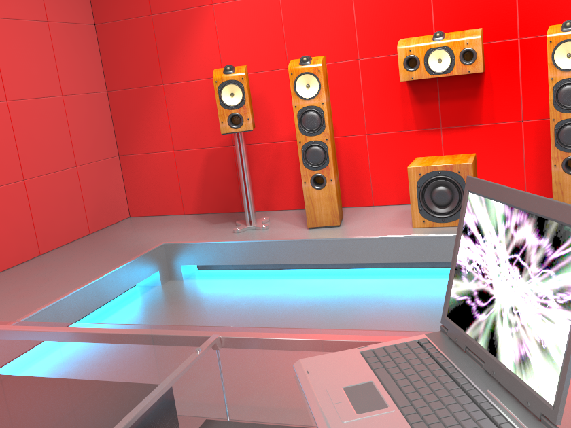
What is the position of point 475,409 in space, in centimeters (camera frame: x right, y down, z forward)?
(25, 26, 80)

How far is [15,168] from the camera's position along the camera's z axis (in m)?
3.83

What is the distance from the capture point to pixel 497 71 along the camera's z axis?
3672mm

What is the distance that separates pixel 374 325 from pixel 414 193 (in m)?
0.93

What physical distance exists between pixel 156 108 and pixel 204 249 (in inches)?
53.8

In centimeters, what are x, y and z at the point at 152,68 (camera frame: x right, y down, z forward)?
(-99, -108, 450)

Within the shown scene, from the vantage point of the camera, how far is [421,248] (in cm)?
331

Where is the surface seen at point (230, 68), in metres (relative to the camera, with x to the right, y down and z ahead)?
(-0.34, -0.90, 3.72)

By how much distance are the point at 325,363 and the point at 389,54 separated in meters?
3.22

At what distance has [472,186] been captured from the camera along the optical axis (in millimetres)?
976

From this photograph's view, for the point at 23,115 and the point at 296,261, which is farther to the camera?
the point at 23,115

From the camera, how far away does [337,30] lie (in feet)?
13.0

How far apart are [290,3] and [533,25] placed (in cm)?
156

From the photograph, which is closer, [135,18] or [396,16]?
[396,16]

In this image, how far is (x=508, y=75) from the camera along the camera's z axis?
3.65 metres

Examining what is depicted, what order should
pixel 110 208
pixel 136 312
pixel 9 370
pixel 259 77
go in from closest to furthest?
pixel 9 370
pixel 136 312
pixel 259 77
pixel 110 208

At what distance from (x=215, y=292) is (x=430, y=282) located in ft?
4.10

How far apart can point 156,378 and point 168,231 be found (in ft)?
10.6

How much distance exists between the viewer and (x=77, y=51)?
4.39 meters

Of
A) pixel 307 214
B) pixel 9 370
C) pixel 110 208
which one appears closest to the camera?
pixel 9 370

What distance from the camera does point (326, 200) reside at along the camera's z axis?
3695mm

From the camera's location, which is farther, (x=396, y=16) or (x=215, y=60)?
(x=215, y=60)

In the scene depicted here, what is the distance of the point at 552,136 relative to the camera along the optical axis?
10.5ft
